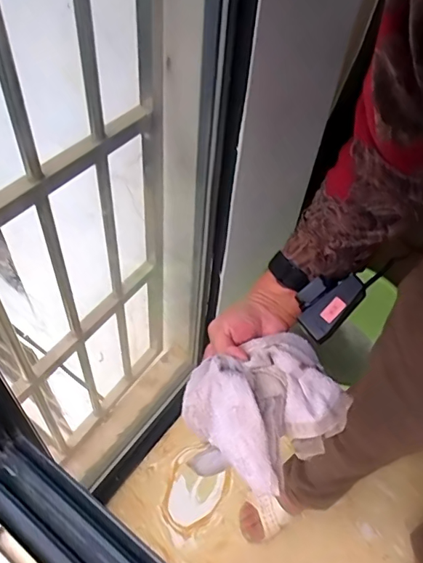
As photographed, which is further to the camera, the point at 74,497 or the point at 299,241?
the point at 74,497

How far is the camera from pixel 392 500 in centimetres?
105.7

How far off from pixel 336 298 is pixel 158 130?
444 millimetres

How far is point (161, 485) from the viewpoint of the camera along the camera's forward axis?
3.372 ft

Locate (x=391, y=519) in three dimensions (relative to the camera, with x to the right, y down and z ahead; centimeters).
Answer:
(40.3, 53.6, 103.5)

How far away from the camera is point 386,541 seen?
1010 mm

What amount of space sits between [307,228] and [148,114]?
36.5 centimetres

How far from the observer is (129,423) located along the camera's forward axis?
1111 mm

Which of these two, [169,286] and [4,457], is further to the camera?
[169,286]

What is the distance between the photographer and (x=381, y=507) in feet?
3.437

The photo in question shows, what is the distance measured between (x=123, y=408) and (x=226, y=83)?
0.828 m

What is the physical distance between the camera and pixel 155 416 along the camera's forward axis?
1.119 meters

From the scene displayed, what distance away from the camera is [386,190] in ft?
1.339

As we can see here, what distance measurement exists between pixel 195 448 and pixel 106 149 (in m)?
0.736

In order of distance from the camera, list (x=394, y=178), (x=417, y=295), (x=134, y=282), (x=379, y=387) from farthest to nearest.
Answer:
(x=134, y=282), (x=379, y=387), (x=417, y=295), (x=394, y=178)

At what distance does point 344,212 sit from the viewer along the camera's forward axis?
0.432m

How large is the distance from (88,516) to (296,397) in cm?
28.1

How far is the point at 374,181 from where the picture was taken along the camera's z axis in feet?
1.348

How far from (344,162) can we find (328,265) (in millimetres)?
98

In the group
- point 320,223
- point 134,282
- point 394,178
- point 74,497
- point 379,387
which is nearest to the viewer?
point 394,178

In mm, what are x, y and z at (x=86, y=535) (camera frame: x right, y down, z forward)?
(-136, 276, 493)

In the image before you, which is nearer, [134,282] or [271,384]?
[271,384]

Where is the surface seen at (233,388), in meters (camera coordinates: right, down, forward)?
(0.019, 0.093, 0.399)
